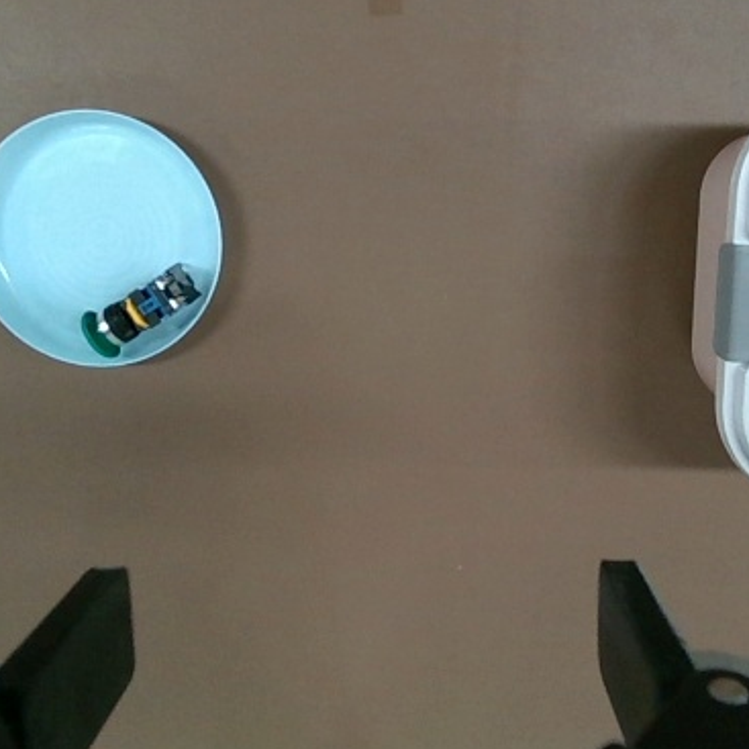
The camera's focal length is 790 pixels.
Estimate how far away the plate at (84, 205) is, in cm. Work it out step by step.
Real span ≈ 18.6 cm
Edges: (5, 326), (180, 151)
Span in the image = √((180 - 5)² + (326 - 151)²) = 247 px
Depth = focal length × real span / span in the image = 790 × 18.6 / 247 = 59.5 cm
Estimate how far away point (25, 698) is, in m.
0.113
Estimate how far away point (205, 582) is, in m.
0.624
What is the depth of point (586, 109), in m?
0.566
